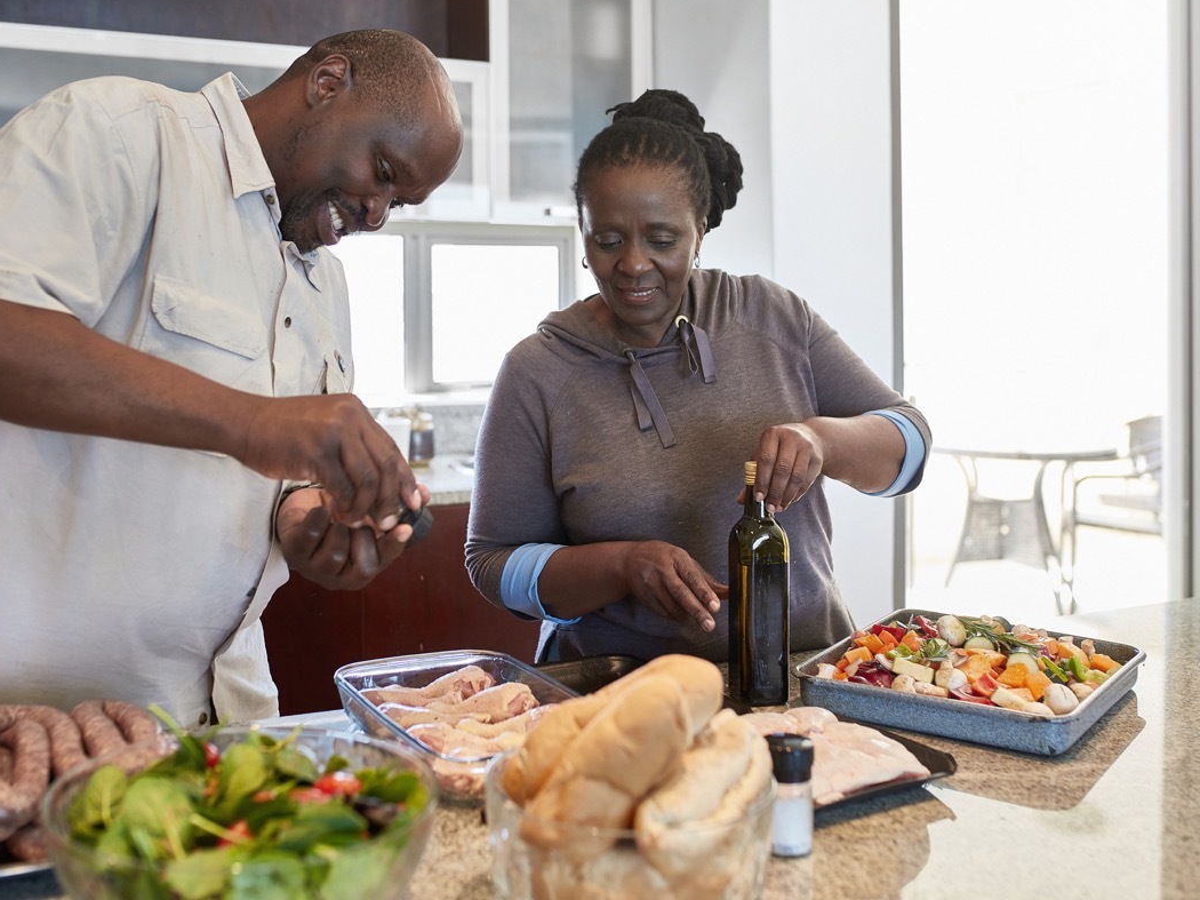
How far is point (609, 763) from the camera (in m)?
0.765
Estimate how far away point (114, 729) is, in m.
1.038
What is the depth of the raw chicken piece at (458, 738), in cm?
113.5
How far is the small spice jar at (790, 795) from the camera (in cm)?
97.9
